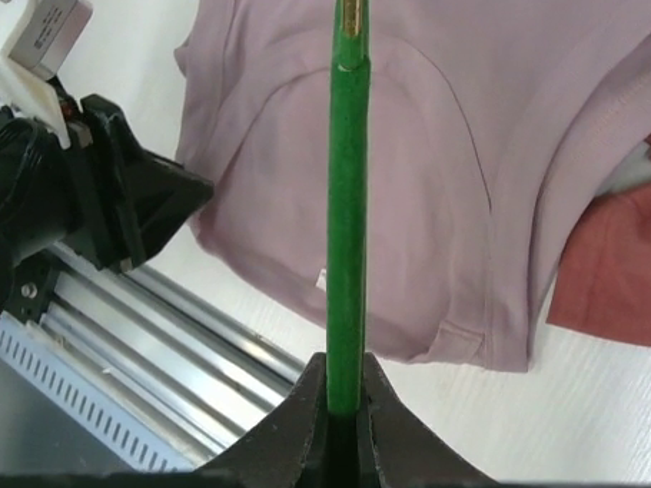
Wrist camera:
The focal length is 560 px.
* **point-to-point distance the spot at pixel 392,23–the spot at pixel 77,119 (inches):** 7.0
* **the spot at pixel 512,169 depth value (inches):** 11.8
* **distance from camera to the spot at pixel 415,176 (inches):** 14.0
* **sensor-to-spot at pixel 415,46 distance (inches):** 12.6
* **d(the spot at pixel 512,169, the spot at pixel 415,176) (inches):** 2.8
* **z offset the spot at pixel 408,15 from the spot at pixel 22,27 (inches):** 3.0
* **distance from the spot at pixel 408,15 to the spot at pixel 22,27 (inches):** 7.6
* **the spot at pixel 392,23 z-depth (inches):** 12.8
